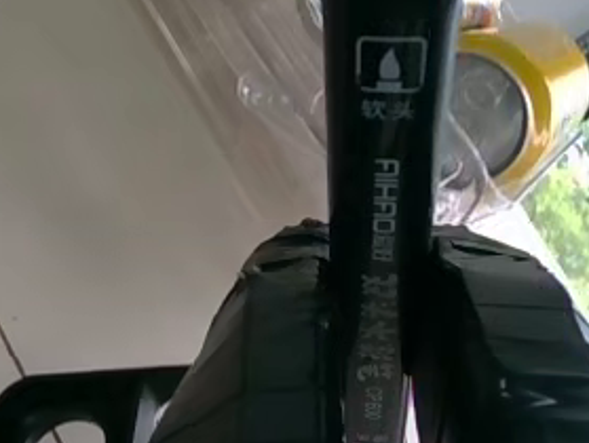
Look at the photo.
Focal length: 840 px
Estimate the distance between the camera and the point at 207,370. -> 7.2 centimetres
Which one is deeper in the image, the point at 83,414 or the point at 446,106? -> the point at 83,414
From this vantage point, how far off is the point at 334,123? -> 7.5 centimetres
